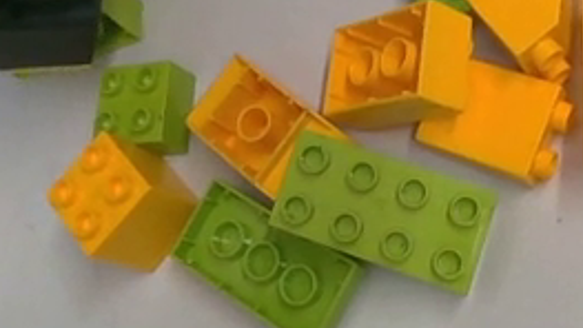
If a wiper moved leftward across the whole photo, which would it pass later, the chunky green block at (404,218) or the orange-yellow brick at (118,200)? the orange-yellow brick
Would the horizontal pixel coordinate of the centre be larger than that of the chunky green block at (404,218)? no
